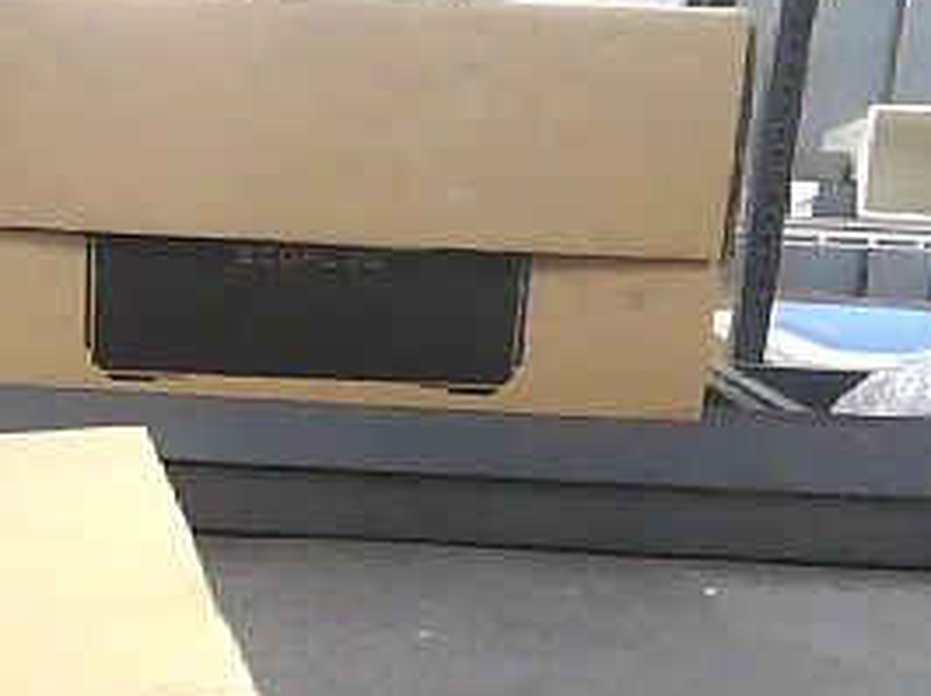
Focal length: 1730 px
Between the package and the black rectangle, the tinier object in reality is the black rectangle.
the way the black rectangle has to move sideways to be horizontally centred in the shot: right.
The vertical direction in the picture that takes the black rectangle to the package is up.
